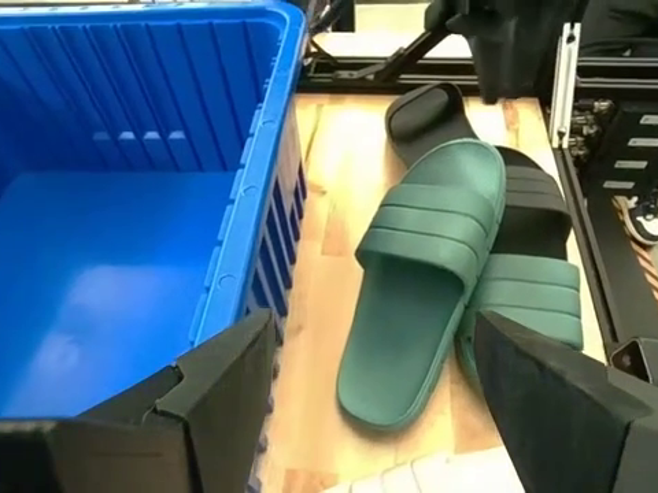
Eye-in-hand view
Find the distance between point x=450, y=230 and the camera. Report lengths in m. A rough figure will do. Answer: 0.34 meters.
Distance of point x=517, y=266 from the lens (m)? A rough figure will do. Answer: 0.38 meters.
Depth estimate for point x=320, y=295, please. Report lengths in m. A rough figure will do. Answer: 0.45 meters.
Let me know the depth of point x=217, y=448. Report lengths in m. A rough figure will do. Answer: 0.07 meters.
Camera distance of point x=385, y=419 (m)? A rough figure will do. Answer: 0.34 meters.
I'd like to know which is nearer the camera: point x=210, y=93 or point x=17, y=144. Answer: Point x=210, y=93.
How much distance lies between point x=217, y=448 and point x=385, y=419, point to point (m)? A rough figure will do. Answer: 0.30 meters.
